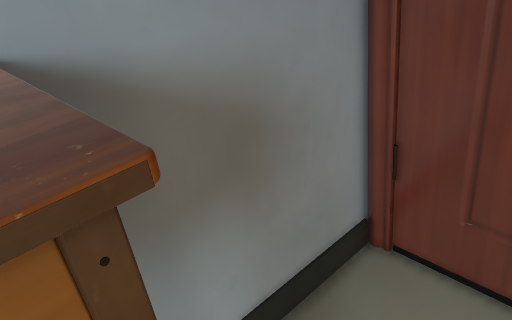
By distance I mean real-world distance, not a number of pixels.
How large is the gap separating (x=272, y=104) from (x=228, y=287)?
15.75 inches

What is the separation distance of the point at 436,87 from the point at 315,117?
26.9 centimetres

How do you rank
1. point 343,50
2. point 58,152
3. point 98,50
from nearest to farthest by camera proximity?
point 58,152, point 98,50, point 343,50

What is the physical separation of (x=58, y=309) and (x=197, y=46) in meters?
0.52

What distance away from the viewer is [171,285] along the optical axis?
0.76m

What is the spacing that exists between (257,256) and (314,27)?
19.92 inches

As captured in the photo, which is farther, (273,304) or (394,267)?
(394,267)

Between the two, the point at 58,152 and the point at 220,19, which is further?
the point at 220,19

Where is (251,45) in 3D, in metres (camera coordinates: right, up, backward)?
(-0.008, 0.206, -0.730)

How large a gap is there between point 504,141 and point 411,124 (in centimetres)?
20.3

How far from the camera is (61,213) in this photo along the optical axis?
16.2 centimetres

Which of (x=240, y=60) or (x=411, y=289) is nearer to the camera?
(x=240, y=60)

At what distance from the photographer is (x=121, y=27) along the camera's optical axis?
56.6 centimetres

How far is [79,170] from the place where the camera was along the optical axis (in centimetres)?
17.6

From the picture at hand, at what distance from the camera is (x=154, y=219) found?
2.275 feet

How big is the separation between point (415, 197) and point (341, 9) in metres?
0.51

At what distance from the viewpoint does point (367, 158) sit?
1.11 m

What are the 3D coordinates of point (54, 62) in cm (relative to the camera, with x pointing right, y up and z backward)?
(-25.8, 12.5, -52.1)

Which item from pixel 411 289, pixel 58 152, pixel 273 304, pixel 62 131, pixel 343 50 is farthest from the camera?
pixel 411 289

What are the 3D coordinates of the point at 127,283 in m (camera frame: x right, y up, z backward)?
(-0.072, -0.069, -0.227)

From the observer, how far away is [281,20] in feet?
2.50

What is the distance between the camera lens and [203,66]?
674mm

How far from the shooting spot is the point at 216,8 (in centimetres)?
66.0
